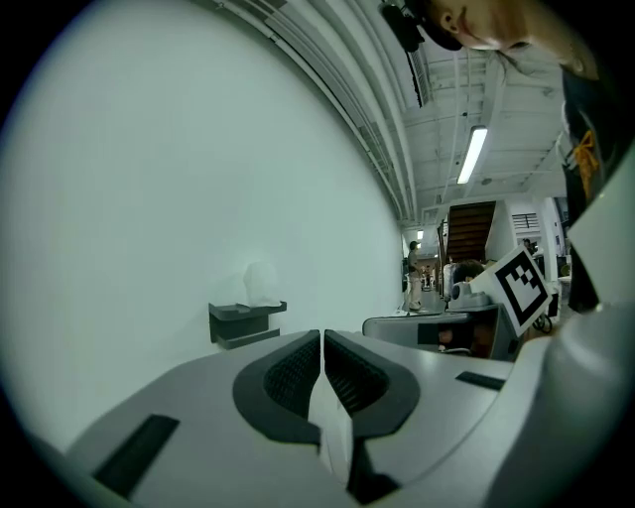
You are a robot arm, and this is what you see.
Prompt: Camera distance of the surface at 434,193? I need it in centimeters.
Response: 290.2 centimeters.

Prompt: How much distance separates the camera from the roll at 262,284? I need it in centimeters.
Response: 37.5 centimeters.

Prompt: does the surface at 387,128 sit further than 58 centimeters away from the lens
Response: Yes.

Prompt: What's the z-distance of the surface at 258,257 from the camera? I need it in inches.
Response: 17.0 inches.

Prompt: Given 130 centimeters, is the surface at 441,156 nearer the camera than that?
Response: No.

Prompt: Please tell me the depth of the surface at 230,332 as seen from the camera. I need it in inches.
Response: 12.1 inches.

